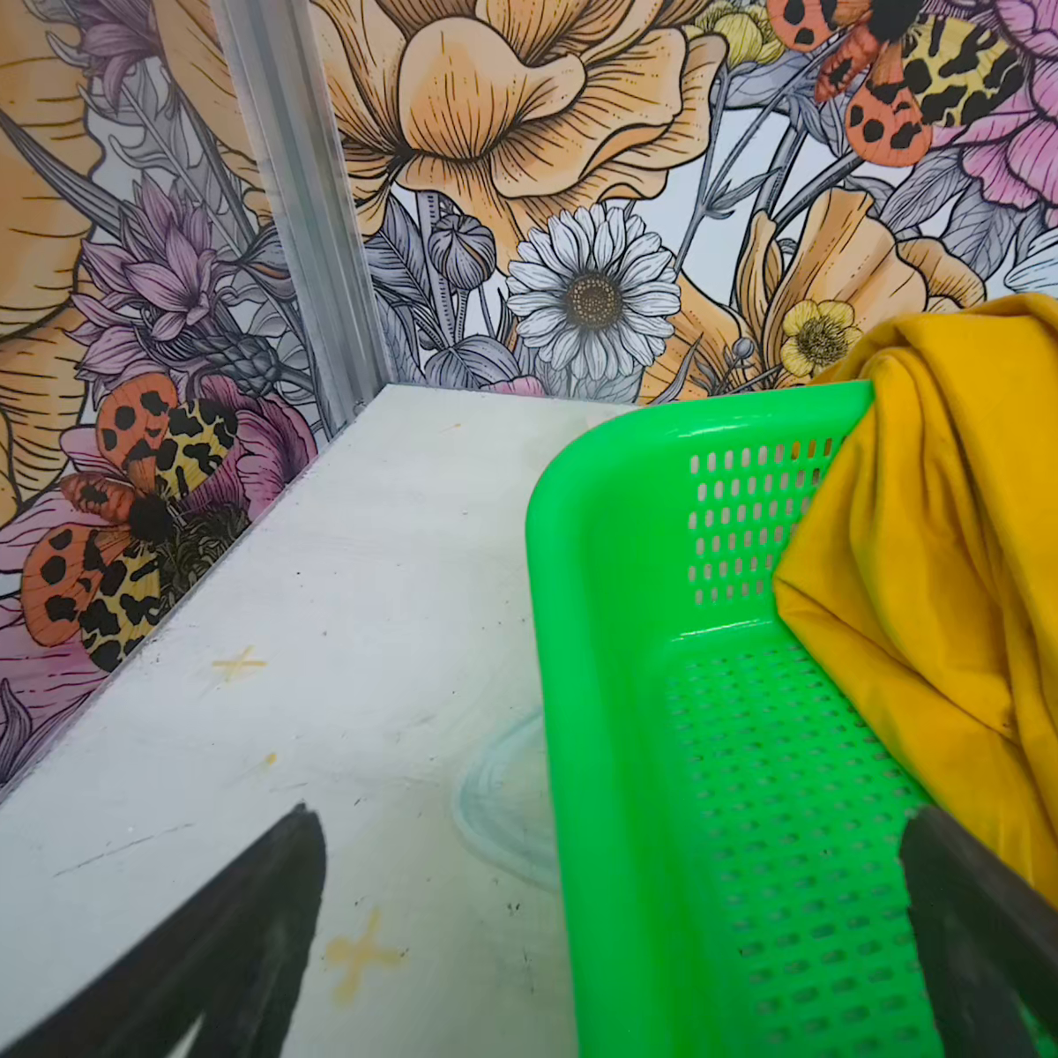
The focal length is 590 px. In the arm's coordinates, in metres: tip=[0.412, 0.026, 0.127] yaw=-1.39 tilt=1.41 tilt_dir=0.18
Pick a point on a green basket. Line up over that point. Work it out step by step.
Green basket: at (733, 799)
Going straight down, the gripper lands at: (609, 914)
Gap right in the picture ≈ 0.047 m
Gap up in the picture ≈ 0.072 m
Picture right, in the arm's axes = (cos(yaw), sin(yaw)) = (cos(-1.39), sin(-1.39)) = (0.180, -0.984)
Picture up, in the arm's axes = (-sin(yaw), cos(yaw)) = (0.984, 0.180)
Move = gap right * picture right + gap up * picture up = 0.047 * (0.180, -0.984) + 0.072 * (0.984, 0.180) = (0.079, -0.033) m
New position = tip + move = (0.412, 0.026) + (0.079, -0.033) = (0.491, -0.007) m
Length of the move = sqrt(0.079^2 + (-0.033)^2) = 0.086 m
Already lined up (within 0.02 m)? 0.086 >= 0.02, so no
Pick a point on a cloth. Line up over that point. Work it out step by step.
Cloth: at (1027, 597)
Going straight down, the gripper lands at: (609, 914)
Gap right in the picture ≈ 0.152 m
Gap up in the picture ≈ 0.107 m
Picture right, in the arm's axes = (cos(yaw), sin(yaw)) = (cos(-1.39), sin(-1.39)) = (0.180, -0.984)
Picture up, in the arm's axes = (-sin(yaw), cos(yaw)) = (0.984, 0.180)
Move = gap right * picture right + gap up * picture up = 0.152 * (0.180, -0.984) + 0.107 * (0.984, 0.180) = (0.133, -0.130) m
New position = tip + move = (0.412, 0.026) + (0.133, -0.130) = (0.545, -0.104) m
Length of the move = sqrt(0.133^2 + (-0.130)^2) = 0.186 m
Already lined up (within 0.02 m)? 0.186 >= 0.02, so no
